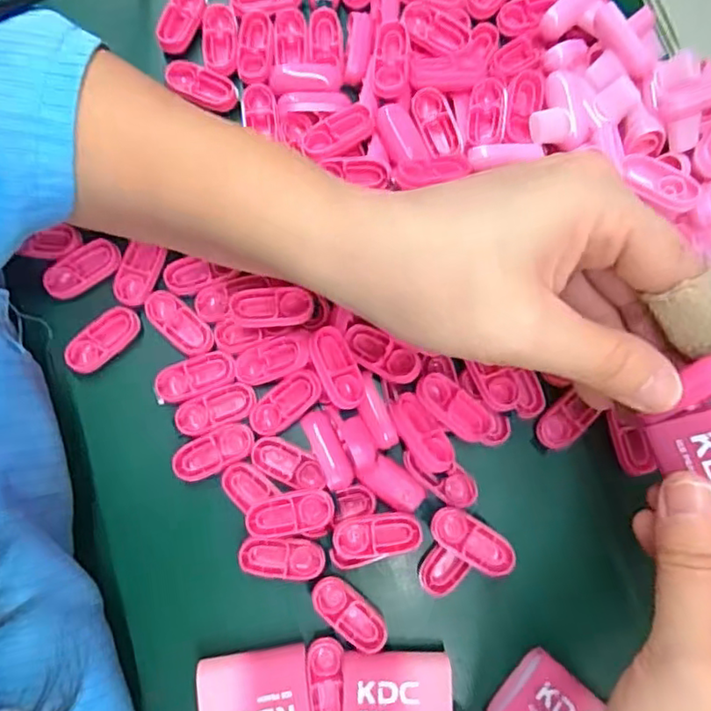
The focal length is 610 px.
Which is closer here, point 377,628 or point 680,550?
point 680,550

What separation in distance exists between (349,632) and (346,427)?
8.1 centimetres

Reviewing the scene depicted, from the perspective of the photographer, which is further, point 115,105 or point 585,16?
point 585,16

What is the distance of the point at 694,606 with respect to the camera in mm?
163

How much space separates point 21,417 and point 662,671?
0.213 m

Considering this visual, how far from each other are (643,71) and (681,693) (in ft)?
0.786

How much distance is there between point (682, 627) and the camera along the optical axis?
162mm

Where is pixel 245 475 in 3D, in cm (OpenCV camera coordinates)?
(-4.6, 5.0, 25.2)

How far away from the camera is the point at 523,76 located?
26.8 centimetres

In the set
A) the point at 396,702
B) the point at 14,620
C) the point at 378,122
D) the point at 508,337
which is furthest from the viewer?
the point at 378,122

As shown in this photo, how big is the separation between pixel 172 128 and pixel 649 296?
0.159m

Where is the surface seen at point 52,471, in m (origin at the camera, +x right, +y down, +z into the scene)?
(-0.111, 0.042, 0.222)

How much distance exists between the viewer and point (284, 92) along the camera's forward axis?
274 millimetres

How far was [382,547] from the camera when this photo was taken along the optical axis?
0.779 ft

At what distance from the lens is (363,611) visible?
24.3 centimetres

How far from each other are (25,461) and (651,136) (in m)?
0.271

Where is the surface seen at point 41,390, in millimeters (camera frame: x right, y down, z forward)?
(-116, 13, 225)

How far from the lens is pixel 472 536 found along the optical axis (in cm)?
23.7

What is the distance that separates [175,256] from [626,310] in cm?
18.1

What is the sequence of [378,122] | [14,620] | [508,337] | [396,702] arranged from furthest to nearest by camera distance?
[378,122] > [396,702] > [14,620] > [508,337]

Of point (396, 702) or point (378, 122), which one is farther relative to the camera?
point (378, 122)

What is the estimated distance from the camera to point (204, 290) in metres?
0.264

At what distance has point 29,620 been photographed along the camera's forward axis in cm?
19.4
